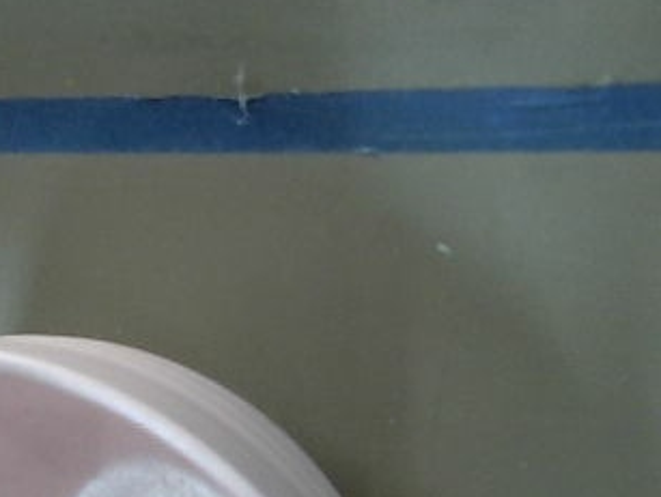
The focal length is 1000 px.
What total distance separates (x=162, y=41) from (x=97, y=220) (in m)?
0.034

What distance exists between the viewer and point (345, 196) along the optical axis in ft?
0.548

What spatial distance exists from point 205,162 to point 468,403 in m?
0.061

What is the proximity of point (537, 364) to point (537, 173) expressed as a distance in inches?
1.22

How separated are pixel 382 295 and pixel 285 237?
0.019m

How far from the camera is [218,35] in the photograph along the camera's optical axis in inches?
6.61

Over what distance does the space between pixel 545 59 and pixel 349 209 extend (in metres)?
0.038

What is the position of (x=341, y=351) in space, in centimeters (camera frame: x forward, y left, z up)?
(17.3, -0.2, -1.8)

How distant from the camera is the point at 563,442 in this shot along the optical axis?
0.165 metres

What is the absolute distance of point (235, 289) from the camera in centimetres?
17.6

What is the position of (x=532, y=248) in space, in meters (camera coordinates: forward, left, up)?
(0.160, -0.032, 0.000)

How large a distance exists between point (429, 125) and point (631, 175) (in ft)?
0.103

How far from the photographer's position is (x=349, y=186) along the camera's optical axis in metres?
0.167

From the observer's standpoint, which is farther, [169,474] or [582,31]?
[169,474]

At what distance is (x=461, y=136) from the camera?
0.160 m

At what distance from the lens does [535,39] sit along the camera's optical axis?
15.4 centimetres

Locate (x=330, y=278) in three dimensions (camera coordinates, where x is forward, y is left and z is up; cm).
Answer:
(17.1, 0.0, -0.5)

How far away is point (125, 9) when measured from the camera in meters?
0.172

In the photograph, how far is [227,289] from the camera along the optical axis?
0.176 m

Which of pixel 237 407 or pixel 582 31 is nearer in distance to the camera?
pixel 582 31
